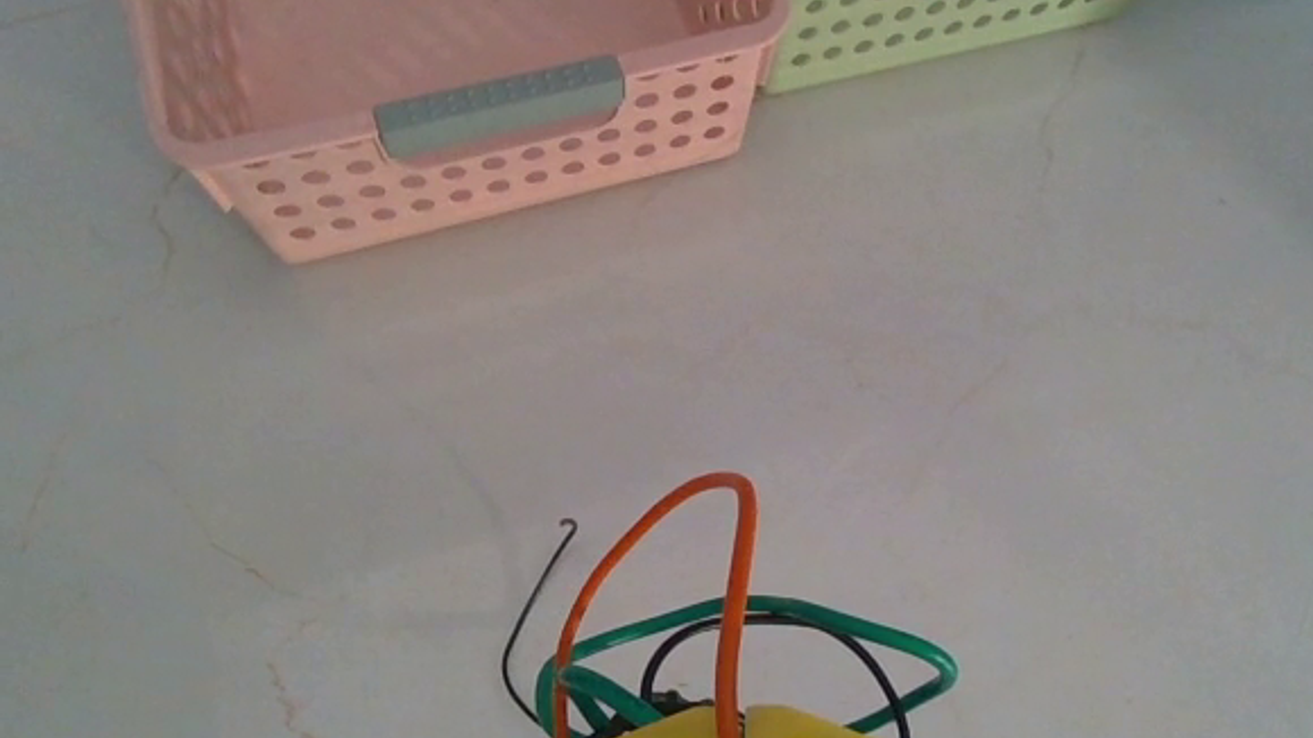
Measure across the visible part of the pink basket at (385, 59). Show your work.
True span ≈ 20.4 cm
Edges: (141, 71), (761, 71)
Span in pixels = 761 - 141 = 620 px
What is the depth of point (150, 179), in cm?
35.2
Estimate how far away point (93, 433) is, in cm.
31.5
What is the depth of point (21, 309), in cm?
32.9
